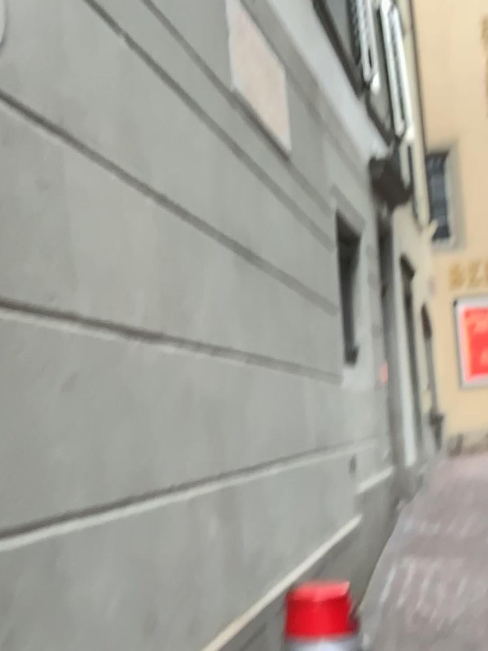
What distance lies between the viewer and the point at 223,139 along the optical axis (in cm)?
364

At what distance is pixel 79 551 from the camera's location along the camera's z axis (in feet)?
6.20

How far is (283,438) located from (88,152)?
6.53 ft

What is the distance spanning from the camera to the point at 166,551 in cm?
241

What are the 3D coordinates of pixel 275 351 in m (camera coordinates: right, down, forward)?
(0.13, 0.11, 3.99)

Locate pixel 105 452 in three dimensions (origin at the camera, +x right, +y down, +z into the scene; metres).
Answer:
(-0.31, 0.29, 2.10)

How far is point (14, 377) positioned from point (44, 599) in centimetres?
42

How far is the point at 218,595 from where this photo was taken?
281cm

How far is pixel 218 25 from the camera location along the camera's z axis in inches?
149

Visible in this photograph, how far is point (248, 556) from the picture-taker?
320 centimetres

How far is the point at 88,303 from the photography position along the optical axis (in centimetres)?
213

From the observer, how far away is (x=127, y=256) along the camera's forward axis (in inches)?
95.5

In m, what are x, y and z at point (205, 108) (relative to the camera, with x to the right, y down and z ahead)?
(-0.14, -0.77, 3.42)

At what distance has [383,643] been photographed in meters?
4.52
